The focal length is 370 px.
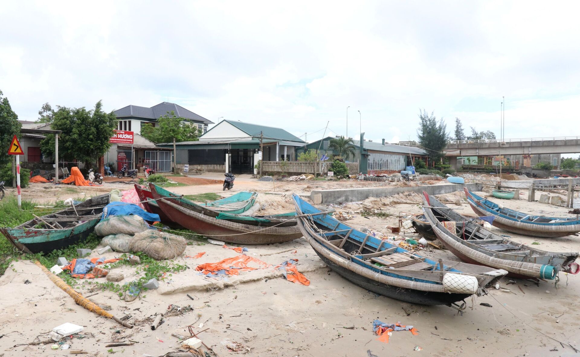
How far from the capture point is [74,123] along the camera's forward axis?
21328mm

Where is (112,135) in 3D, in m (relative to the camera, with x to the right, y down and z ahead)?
(-10.93, -2.63, 22.50)

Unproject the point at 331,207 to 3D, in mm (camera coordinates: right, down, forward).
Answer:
(1828, 1266, 16203)

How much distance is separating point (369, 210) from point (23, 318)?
1302 centimetres

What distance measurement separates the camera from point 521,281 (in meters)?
7.88

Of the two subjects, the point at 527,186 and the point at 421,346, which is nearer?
the point at 421,346

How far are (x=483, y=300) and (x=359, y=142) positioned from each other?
104 feet

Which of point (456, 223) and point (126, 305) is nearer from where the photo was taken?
point (126, 305)

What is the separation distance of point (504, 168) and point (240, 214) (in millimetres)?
49378

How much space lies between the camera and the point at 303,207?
30.9 feet

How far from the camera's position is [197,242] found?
9359mm

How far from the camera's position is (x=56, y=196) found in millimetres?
13852

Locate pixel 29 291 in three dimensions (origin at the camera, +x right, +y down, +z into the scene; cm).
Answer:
(-410, 179, 576)

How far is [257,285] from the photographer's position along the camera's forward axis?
6969mm

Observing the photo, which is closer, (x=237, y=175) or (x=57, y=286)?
(x=57, y=286)

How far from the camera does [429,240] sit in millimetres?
10625

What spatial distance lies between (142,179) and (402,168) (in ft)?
98.6

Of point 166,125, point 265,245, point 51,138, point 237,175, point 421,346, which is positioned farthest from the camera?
point 166,125

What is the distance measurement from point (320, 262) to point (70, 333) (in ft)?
17.3

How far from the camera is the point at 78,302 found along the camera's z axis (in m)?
5.51

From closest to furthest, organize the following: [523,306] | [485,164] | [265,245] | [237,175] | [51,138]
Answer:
[523,306] < [265,245] < [51,138] < [237,175] < [485,164]

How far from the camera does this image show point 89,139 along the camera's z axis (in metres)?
21.3

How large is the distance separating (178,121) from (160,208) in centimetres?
3275
